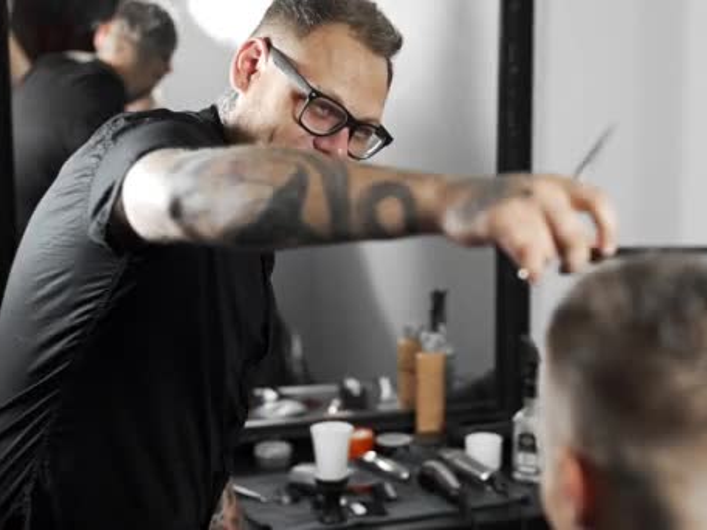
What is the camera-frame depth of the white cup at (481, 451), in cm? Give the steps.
Opposite edges: (492, 432), (492, 470)
Physical size across the view ≈ 8.2 cm
Size in the image = 470 − 432 = 38 px
Focal length ≈ 850 px
Distance = focal length × physical size / size in the image = 850 × 8.2 / 38 = 183.4 cm
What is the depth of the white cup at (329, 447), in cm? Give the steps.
Opposite edges: (331, 421), (331, 481)
Physical size across the view ≈ 11.6 cm
Size in the image = 481 − 421 = 60 px
Distance = focal length × physical size / size in the image = 850 × 11.6 / 60 = 164.3 cm
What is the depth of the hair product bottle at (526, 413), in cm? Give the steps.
Opposite edges: (525, 335), (525, 483)
Physical size across the view ≈ 31.8 cm
Size in the image = 483 − 335 = 148 px
Distance = focal length × physical size / size in the image = 850 × 31.8 / 148 = 182.6 cm
